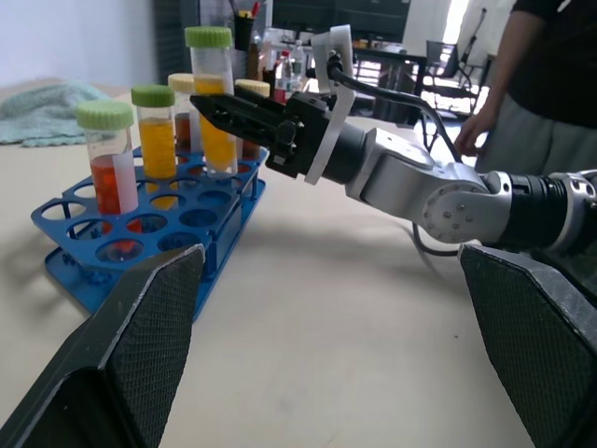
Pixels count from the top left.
Q: I want to know how far the surface at x=426, y=361 is from the pale green cap near x=104, y=116.
A: About 25.6 centimetres.
Q: Give the depth of the pale green cap near x=104, y=116 relative to the camera.
A: About 23.0 centimetres.
Q: What is the distance between the camera and the surface at x=426, y=361?
A: About 23.4 centimetres.
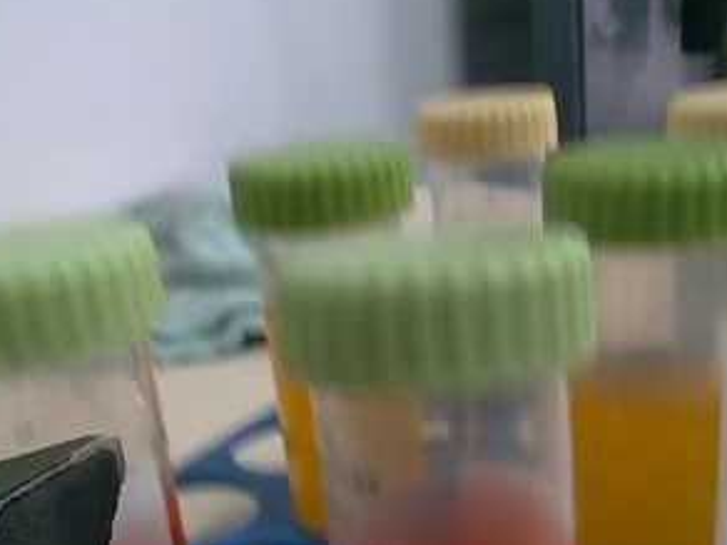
Q: I want to know how far the surface at x=1, y=421 is from the green cap near x=434, y=312.
A: About 6.2 centimetres.
Q: Give the depth of the green cap near x=434, y=312 relative to the camera.
A: About 9.6 centimetres.
Q: What is the distance between the camera and the surface at x=698, y=279?
A: About 14.7 centimetres.
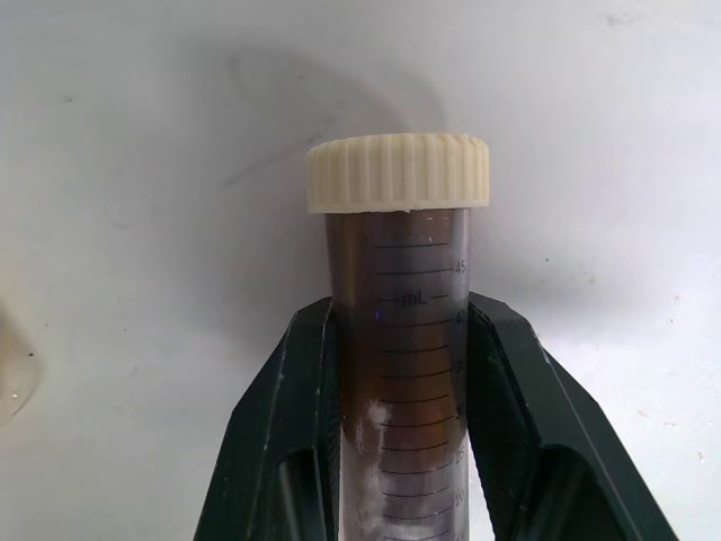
Q: I want to know how far the surface at x=674, y=370 is from the cream cap near x=399, y=173.
A: About 9.3 centimetres.
Q: Give the depth of the surface at x=639, y=251 relative to the camera.
A: About 10.2 centimetres.
Q: What is the distance between the camera and the cream cap near x=399, y=173?
A: About 7.2 centimetres.
